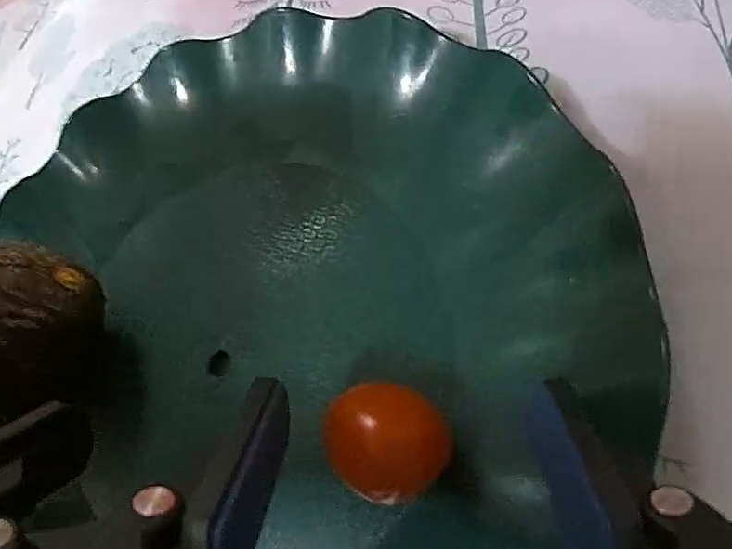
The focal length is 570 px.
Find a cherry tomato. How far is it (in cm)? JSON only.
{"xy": [389, 448], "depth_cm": 11.7}
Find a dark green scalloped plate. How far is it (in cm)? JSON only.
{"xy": [327, 204], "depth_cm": 17.4}
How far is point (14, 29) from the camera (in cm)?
31.9
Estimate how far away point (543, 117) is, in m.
0.149
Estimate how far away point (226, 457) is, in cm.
9.0
